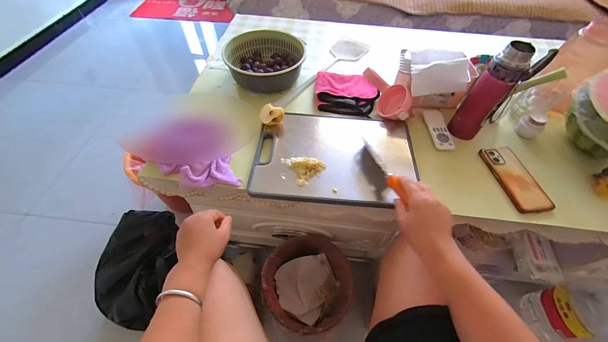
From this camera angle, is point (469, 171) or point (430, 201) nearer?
point (430, 201)

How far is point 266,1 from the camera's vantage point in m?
1.320

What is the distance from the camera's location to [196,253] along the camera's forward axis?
0.389 metres

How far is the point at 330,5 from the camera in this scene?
1.292 m

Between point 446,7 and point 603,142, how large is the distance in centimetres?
104.9

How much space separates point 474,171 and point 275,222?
49.9 centimetres

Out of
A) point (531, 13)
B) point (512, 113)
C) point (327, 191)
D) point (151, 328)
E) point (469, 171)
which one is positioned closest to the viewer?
point (151, 328)

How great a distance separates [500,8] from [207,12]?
2.021 meters

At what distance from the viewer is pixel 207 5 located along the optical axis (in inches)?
88.89

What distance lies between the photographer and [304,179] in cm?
52.2

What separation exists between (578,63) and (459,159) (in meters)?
0.348

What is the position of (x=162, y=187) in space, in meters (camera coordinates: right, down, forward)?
(-0.312, 0.036, 0.563)

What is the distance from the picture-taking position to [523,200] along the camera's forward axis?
20.25 inches

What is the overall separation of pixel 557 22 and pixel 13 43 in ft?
10.458

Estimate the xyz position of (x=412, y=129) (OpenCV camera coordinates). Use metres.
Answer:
(0.277, -0.105, 0.650)

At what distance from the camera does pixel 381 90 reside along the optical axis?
0.671 m

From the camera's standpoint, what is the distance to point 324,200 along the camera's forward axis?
0.508 metres

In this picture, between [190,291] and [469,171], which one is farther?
[469,171]

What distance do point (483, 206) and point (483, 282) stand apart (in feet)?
0.679

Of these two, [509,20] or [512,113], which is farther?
[509,20]

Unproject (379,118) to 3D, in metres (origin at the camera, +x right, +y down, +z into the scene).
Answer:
(0.191, -0.132, 0.646)

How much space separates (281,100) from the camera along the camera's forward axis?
695mm

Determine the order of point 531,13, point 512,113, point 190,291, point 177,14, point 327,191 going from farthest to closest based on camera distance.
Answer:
point 177,14, point 531,13, point 512,113, point 327,191, point 190,291
